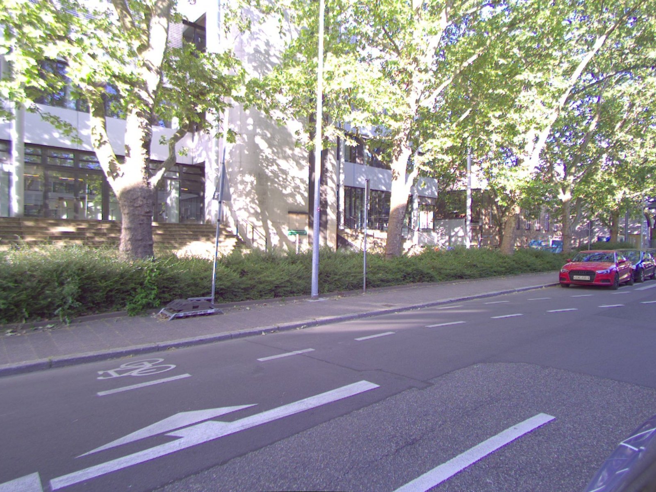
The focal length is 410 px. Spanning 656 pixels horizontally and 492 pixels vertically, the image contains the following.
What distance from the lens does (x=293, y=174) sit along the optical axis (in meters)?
20.4

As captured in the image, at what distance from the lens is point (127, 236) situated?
27.1 feet

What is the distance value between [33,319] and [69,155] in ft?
47.7

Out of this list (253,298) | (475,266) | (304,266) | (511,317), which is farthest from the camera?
(475,266)

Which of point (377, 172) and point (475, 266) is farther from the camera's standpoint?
point (377, 172)

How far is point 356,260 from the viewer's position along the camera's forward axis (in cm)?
1325

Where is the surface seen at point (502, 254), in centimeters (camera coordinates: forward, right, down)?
(1975, 825, 38)

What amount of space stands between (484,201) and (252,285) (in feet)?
127

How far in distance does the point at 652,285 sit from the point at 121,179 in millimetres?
18413

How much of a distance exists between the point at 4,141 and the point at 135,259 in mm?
13528

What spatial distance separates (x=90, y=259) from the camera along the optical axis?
7402 millimetres

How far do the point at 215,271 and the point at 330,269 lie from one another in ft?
13.6

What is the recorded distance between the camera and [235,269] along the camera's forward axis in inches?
406

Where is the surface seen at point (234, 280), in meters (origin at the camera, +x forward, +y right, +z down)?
(9.27, -2.15, 0.76)

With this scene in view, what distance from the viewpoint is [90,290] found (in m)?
7.29

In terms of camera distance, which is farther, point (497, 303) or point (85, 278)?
point (497, 303)

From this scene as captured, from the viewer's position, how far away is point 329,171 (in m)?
22.1

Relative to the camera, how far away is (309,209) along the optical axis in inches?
834

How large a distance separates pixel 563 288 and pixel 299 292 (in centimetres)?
1031

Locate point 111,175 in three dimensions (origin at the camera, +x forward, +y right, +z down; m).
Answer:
(8.31, -4.55, -1.43)

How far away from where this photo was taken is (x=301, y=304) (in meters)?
9.76

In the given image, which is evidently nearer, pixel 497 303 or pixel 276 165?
pixel 497 303

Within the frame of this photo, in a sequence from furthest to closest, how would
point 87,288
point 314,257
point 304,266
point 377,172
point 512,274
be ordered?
point 377,172
point 512,274
point 304,266
point 314,257
point 87,288
